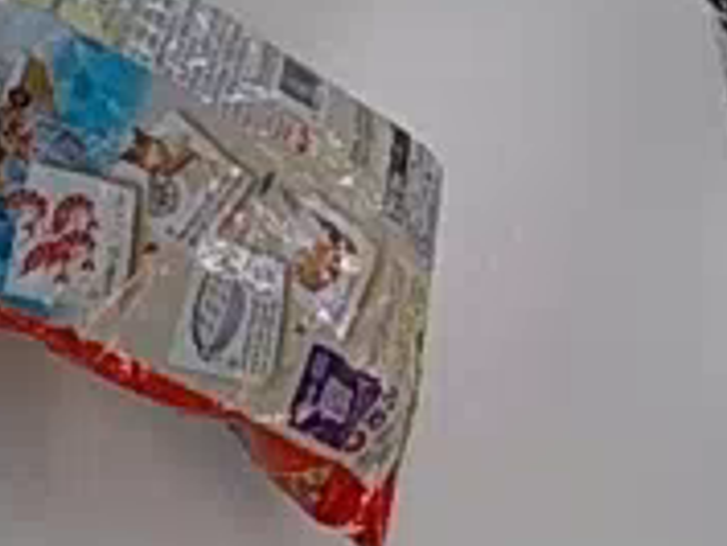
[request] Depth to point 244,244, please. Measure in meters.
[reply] 0.267 meters.
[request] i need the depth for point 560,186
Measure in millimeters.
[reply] 455 millimeters.
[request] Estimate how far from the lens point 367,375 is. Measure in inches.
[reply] 11.2 inches.
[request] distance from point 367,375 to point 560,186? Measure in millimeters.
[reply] 210 millimeters.
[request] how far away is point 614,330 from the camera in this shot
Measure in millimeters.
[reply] 443 millimeters.
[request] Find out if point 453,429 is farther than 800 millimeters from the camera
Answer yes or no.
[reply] No.
